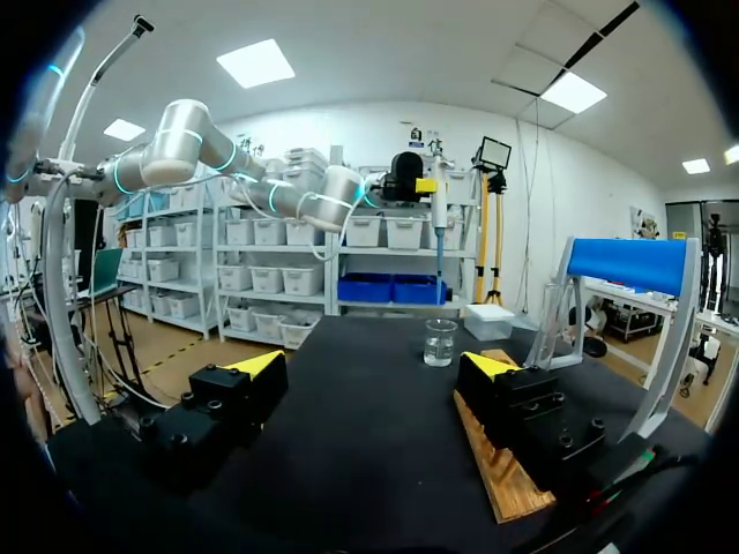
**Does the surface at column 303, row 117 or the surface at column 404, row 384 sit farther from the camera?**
surface at column 303, row 117

